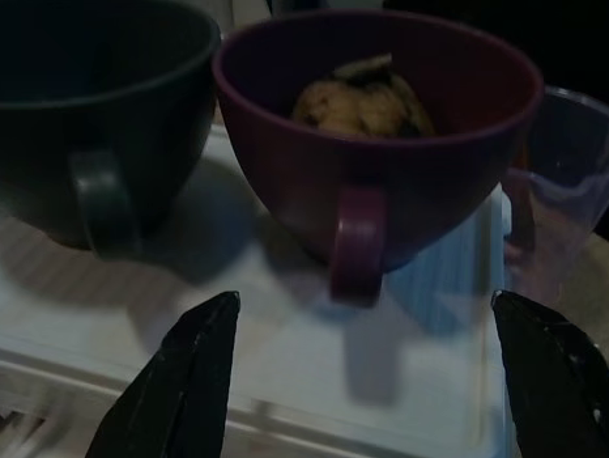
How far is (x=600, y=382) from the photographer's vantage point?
0.240 ft

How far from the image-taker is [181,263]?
198mm

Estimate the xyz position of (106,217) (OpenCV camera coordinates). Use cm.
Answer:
(-5.3, -0.3, 14.8)

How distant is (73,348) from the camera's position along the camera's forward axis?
16.4 cm

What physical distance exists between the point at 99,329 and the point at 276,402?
0.204ft

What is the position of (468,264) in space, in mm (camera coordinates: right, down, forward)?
(62, 13, 198)

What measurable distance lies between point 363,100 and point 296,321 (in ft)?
0.271

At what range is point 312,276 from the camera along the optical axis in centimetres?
19.4

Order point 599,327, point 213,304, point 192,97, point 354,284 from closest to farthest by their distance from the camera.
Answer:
1. point 213,304
2. point 354,284
3. point 192,97
4. point 599,327

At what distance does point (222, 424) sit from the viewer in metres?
0.091

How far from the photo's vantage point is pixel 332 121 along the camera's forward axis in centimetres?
18.9

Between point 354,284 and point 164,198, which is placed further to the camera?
point 164,198

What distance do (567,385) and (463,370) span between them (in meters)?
0.087

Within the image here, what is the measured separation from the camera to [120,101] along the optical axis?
153 millimetres

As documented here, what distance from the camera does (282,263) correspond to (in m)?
0.199

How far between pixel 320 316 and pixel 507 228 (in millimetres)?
97

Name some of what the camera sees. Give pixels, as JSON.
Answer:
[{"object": "dark blue mug", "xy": [62, 102]}]

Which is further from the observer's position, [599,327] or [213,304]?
[599,327]
